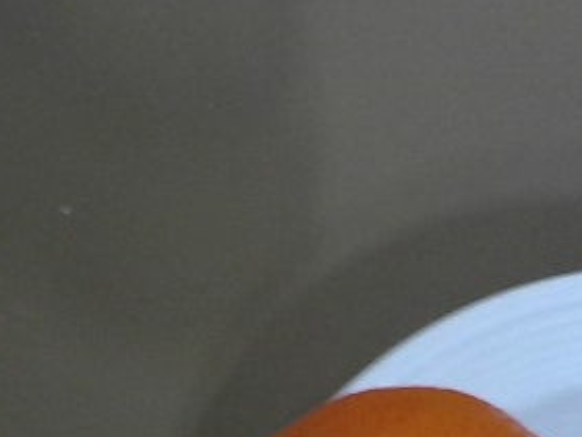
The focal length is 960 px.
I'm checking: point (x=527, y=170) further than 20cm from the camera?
Yep

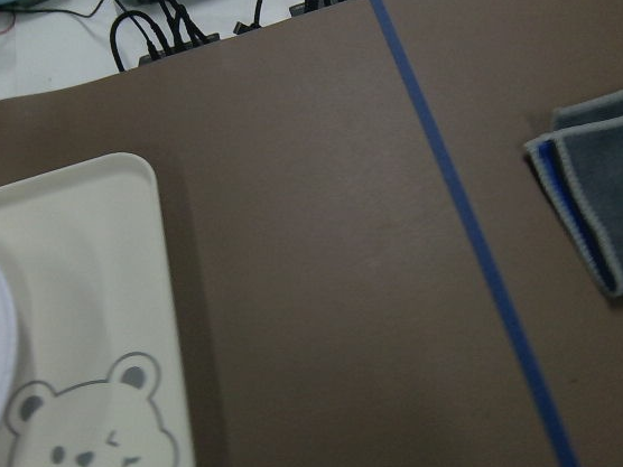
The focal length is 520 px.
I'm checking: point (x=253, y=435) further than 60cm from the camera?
Nope

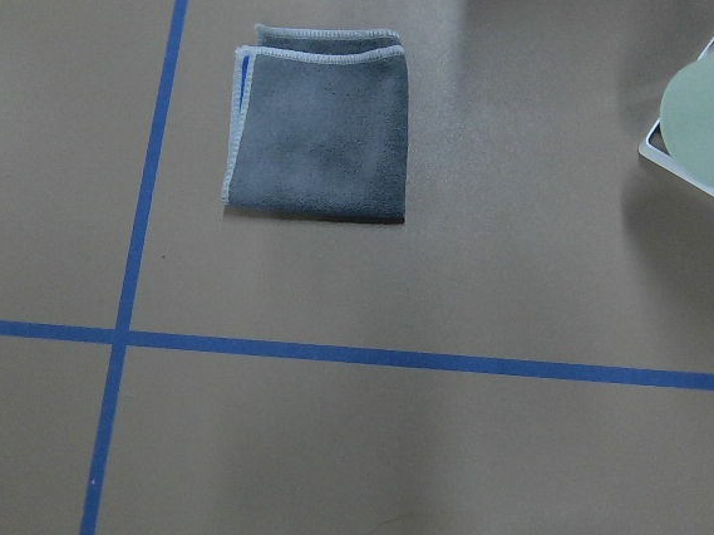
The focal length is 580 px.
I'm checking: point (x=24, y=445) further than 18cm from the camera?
Yep

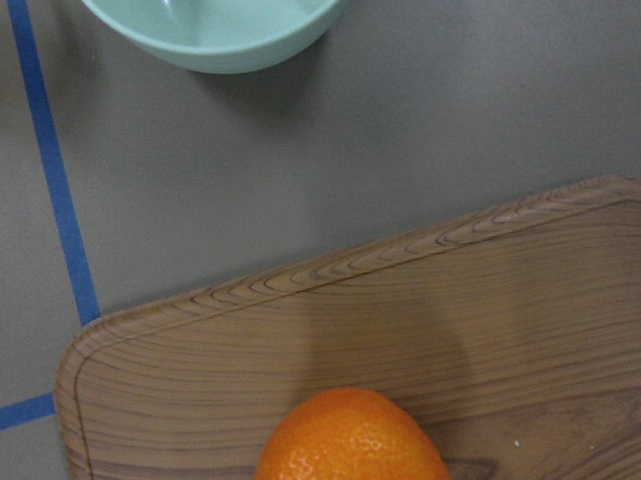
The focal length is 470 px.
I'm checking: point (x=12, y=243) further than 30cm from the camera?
Nope

